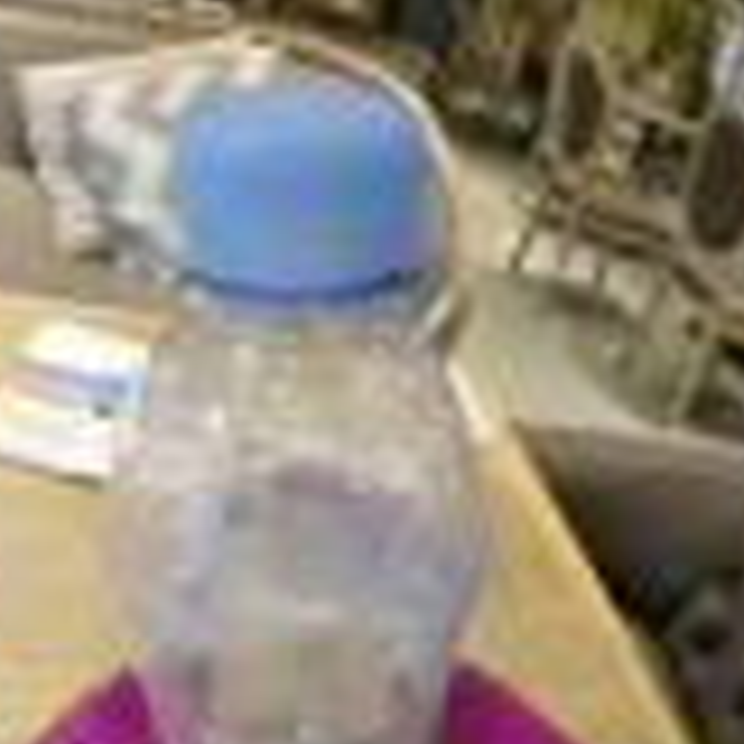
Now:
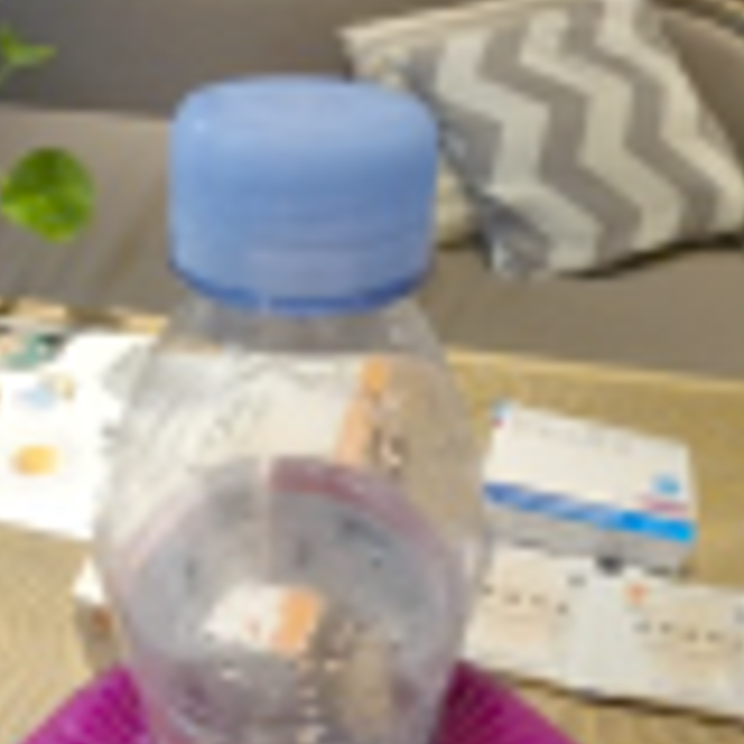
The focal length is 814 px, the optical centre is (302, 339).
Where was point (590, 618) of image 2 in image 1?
[83, 438]
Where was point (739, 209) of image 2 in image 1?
hidden
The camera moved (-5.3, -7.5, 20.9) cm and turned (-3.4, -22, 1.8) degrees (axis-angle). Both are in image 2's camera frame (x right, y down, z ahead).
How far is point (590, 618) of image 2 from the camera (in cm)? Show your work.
Match in image 1: (83, 438)
Lens distortion: too large to triangulate
Estimated depth ≈ 28.6 cm
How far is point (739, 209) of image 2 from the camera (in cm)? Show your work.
Match in image 1: hidden, so can't triangulate
Estimated depth ≈ 97.5 cm
